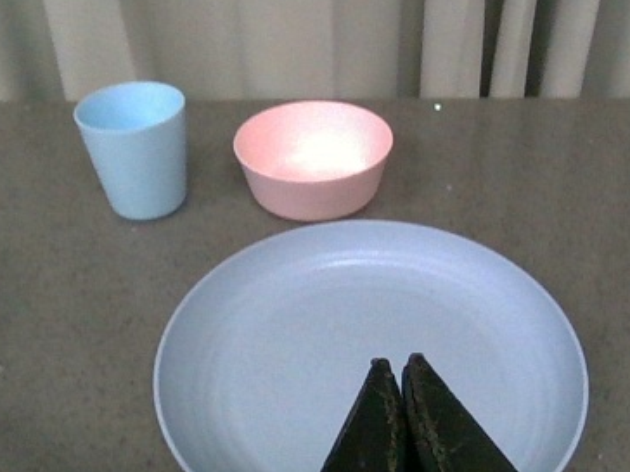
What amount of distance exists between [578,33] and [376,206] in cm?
26.9

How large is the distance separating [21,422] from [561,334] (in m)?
0.287

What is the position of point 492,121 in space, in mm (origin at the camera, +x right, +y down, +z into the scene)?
(161, -104, 616)

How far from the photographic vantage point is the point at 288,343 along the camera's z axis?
393 millimetres

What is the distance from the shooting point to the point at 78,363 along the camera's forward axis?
39.5 centimetres

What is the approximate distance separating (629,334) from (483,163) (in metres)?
0.203

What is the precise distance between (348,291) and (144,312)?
0.414 feet

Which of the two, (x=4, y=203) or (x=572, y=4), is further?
(x=572, y=4)

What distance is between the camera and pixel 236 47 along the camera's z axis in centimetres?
65.6

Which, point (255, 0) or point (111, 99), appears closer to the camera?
point (111, 99)

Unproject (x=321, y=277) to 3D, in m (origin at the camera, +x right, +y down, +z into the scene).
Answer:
(0.004, 0.026, 0.435)

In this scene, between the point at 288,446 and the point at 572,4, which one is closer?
the point at 288,446

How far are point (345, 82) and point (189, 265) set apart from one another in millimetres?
277

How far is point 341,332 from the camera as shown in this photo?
399 mm

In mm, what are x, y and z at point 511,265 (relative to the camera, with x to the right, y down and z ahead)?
(116, 17, 404)

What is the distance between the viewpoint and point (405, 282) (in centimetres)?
43.1

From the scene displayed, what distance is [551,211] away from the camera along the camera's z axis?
50.2 centimetres

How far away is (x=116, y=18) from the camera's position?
0.612 m

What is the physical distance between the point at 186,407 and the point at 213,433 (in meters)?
0.019

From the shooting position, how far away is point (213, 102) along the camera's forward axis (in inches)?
26.04

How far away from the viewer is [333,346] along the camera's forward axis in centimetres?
39.0

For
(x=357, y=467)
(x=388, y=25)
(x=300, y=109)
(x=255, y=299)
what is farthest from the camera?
(x=388, y=25)

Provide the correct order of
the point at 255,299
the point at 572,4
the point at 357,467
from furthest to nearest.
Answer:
1. the point at 572,4
2. the point at 255,299
3. the point at 357,467
